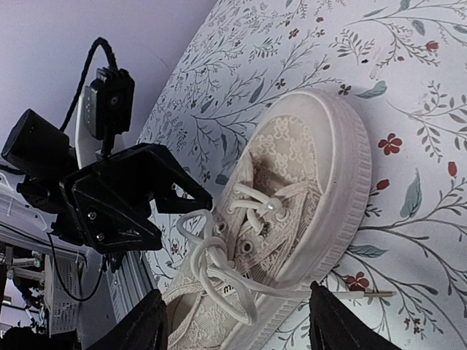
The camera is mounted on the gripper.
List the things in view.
shoe, shoelaces, black gripper, cable, floral surface, dark fingertips
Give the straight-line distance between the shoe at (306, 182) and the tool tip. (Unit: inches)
Approximately 3.0 in.
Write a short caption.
A black robot gripper reaches for the laces of a pale shoe on a floral surface.
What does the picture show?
A light-coloured shoe with loose laces lies on a flower-patterned surface, with a black robotic gripper over it.
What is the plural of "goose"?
geese
